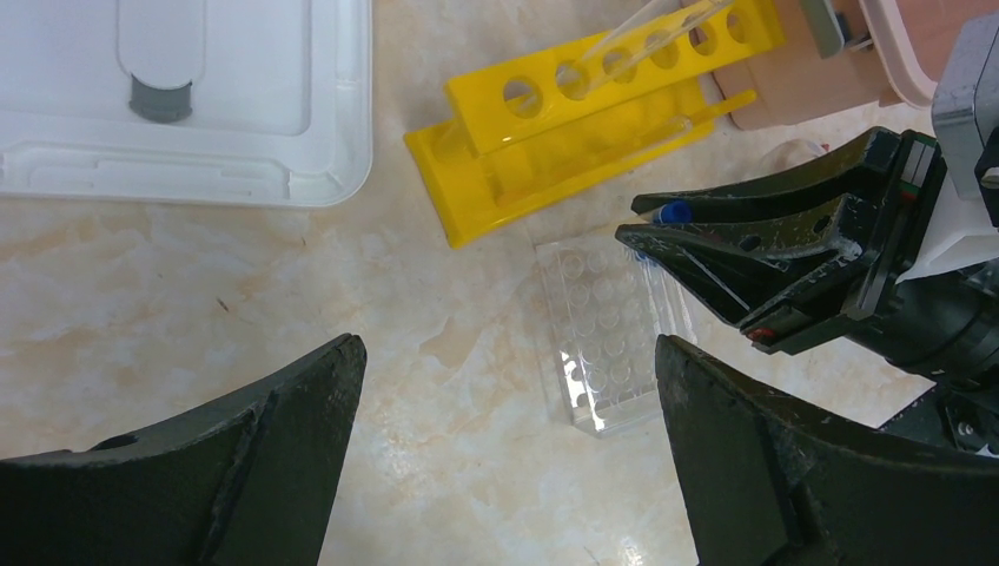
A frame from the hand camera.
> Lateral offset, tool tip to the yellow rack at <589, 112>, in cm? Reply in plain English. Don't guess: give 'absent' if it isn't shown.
4.3 cm right, more or less.
